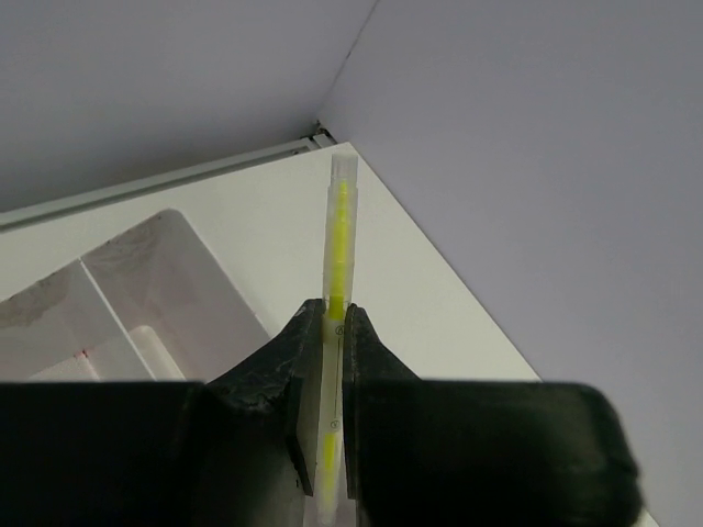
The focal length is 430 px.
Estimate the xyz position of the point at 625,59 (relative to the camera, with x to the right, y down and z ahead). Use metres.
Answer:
(0.208, -0.158, 0.324)

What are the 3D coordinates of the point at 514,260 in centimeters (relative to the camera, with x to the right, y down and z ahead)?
(17.0, -0.7, 44.9)

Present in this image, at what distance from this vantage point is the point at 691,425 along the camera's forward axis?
1.281 feet

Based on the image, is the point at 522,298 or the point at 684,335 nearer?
the point at 684,335

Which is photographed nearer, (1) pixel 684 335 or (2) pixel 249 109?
(1) pixel 684 335

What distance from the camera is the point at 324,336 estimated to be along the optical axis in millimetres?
122

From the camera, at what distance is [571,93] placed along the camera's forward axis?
1.168 ft

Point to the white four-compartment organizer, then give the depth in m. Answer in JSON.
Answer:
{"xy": [165, 286], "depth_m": 0.244}

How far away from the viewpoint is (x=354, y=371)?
0.087m

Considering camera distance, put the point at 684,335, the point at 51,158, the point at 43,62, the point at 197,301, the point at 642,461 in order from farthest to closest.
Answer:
the point at 642,461
the point at 684,335
the point at 51,158
the point at 43,62
the point at 197,301

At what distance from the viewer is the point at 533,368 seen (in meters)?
0.480

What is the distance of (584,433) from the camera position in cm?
3.2

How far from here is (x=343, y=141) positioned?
54.5 centimetres

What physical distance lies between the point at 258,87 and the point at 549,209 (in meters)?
0.310

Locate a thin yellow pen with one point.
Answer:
(338, 253)

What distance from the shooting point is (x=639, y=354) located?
39.8cm

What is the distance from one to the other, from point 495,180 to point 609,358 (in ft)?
0.678

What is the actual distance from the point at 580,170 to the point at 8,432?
1.383 feet

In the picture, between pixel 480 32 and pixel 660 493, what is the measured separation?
488mm
